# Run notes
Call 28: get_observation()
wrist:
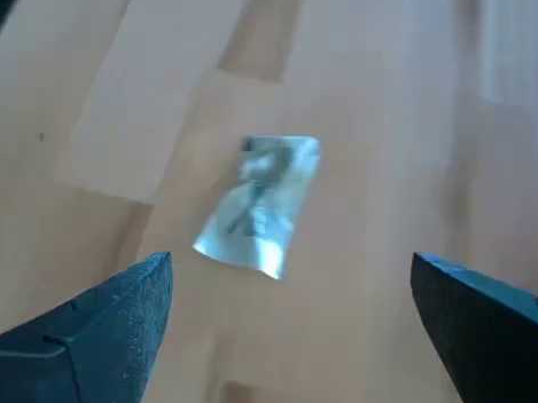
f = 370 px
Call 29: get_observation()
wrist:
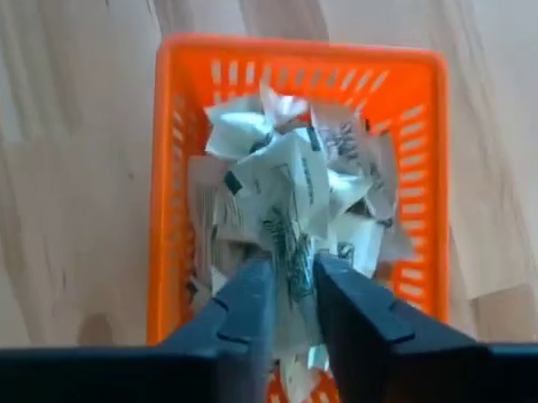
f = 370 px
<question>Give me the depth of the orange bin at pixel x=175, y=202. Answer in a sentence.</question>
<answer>The estimated depth of the orange bin at pixel x=175, y=202 from the camera is 15.0 centimeters.</answer>
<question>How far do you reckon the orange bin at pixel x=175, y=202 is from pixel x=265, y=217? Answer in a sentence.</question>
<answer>Going straight from the orange bin at pixel x=175, y=202 to pixel x=265, y=217 covers 3.7 centimeters.</answer>
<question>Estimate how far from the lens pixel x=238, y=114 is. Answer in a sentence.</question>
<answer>In camera coordinates, pixel x=238, y=114 has a depth of 15.2 centimeters.</answer>
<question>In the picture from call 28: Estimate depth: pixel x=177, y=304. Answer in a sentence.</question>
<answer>The camera is separated from pixel x=177, y=304 by 14.1 centimeters.</answer>
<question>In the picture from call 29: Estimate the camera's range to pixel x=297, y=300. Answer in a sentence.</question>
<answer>The camera depth at pixel x=297, y=300 is 13.9 centimeters.</answer>
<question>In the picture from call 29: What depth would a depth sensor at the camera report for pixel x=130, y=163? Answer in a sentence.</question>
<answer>Pixel x=130, y=163 is at a depth of 19.0 centimeters.</answer>
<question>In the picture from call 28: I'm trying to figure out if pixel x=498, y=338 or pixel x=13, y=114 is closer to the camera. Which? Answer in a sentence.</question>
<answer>Depth-wise, of pixel x=498, y=338 and pixel x=13, y=114, the nearer is pixel x=498, y=338.</answer>
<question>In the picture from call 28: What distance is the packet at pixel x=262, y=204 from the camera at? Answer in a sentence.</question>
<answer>The camera depth at the packet at pixel x=262, y=204 is 14.8 centimeters.</answer>
